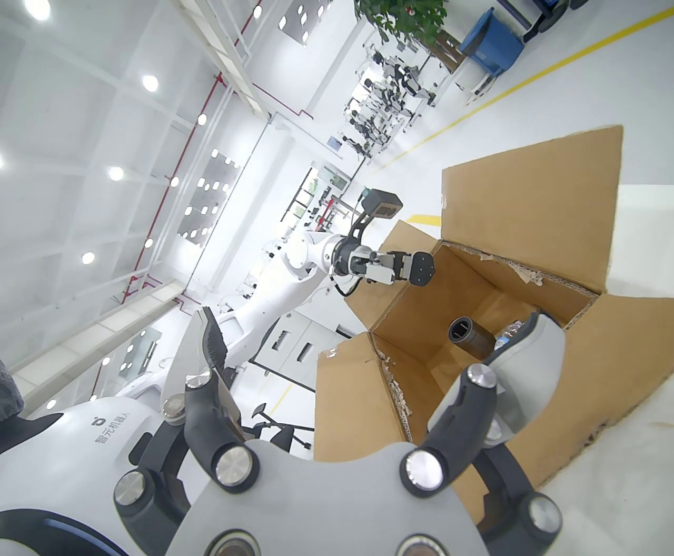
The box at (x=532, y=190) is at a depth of 23.9 centimeters.
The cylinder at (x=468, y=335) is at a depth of 41.5 centimeters.
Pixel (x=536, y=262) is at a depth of 25.6 centimeters.
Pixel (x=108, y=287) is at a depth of 455.3 centimeters.
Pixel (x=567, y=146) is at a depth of 18.9 centimeters.
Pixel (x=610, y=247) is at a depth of 17.7 centimeters.
